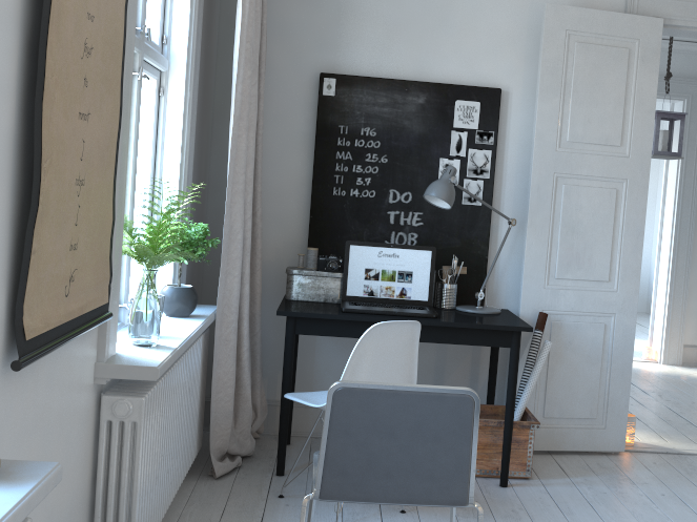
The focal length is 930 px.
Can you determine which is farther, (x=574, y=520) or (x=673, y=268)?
(x=673, y=268)

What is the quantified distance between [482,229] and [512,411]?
41.6 inches

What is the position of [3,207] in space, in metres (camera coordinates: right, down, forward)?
(-0.70, -0.11, 1.97)

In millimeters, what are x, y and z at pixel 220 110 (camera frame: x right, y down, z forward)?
(-660, -778, 4874)

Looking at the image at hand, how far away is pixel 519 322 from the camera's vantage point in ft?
14.2

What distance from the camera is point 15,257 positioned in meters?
2.06

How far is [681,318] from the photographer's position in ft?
26.2

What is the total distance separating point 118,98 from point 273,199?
2255mm

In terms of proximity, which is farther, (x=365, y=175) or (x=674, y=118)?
(x=674, y=118)

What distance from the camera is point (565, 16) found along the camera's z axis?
4.69m

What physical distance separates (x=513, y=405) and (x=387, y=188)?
1326 millimetres

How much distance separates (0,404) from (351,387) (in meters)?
0.91

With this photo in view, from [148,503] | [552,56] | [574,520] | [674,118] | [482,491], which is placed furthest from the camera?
[674,118]

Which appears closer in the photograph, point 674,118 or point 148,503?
point 148,503

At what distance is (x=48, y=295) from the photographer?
223cm

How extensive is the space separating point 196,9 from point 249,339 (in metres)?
1.53

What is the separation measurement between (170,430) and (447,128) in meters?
2.25

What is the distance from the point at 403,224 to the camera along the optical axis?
4.87 m

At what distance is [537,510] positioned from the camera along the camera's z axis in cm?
399

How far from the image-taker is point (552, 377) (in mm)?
4853

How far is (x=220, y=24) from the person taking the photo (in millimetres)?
4841

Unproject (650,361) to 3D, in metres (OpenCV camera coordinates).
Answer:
(2.67, 0.89, 8.08)

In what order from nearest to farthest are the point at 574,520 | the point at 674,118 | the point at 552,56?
the point at 574,520 → the point at 552,56 → the point at 674,118
